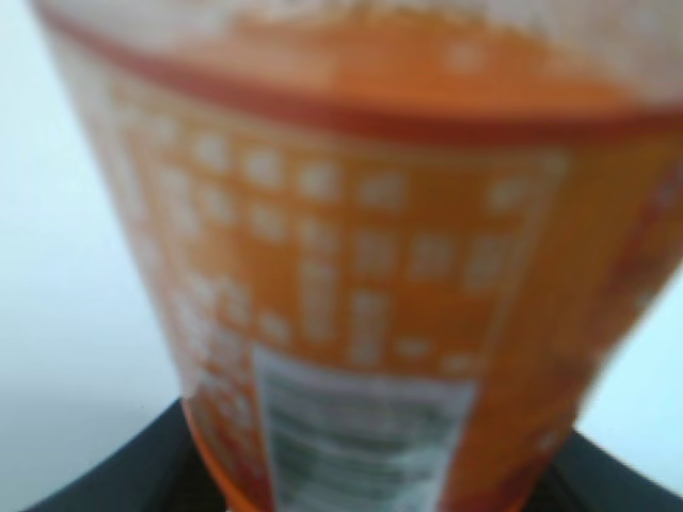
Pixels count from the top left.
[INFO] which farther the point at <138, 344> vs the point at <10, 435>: point at <138, 344>
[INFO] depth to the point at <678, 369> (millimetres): 195
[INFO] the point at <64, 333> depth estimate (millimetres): 196
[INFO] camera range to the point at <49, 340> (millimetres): 193
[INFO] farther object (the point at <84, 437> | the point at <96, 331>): point at <96, 331>
